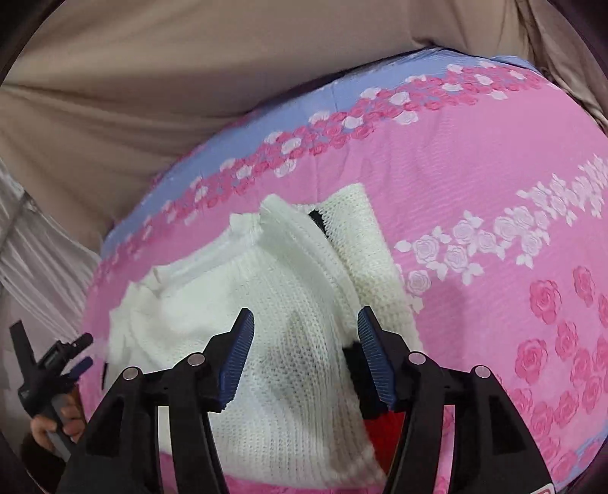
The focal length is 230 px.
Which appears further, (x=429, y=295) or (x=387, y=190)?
(x=387, y=190)

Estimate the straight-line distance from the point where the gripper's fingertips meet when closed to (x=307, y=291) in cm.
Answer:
4.6

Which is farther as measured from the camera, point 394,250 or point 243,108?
point 243,108

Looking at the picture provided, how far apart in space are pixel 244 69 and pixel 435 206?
0.453m

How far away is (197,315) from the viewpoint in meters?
0.225

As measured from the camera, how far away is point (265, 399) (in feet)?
0.472

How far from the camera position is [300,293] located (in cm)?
17.7

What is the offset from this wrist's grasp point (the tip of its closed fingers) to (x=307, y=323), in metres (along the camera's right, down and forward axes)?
(0.001, 0.010, 0.030)

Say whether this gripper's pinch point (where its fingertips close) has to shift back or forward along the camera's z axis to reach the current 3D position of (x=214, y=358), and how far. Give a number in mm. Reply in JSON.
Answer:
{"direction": "back", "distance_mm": 50}

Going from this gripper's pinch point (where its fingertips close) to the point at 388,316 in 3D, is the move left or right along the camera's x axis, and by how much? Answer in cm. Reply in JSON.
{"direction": "right", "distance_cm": 5.0}

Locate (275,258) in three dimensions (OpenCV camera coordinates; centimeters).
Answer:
(-2.6, 0.2, 21.1)

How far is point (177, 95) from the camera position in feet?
1.317

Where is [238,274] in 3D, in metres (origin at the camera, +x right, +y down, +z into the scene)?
(-0.065, 0.018, 0.228)

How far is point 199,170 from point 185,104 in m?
0.195

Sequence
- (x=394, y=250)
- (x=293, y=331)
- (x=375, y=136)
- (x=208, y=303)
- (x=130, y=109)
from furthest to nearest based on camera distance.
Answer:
(x=130, y=109) > (x=375, y=136) > (x=208, y=303) > (x=394, y=250) > (x=293, y=331)

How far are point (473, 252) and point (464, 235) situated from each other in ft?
0.057

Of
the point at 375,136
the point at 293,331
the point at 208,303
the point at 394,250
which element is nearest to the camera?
the point at 293,331

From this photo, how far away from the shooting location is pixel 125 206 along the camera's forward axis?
0.671m

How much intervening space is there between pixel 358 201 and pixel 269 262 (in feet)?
0.310

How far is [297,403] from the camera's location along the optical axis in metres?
0.134

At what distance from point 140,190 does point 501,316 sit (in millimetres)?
936

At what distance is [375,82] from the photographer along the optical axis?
338 mm

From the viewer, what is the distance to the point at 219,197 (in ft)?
1.186

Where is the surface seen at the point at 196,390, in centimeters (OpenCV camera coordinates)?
(-3.5, 4.3, 6.1)

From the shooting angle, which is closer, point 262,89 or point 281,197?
point 281,197

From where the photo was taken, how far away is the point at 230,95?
0.442m

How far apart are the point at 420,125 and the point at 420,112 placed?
35 mm
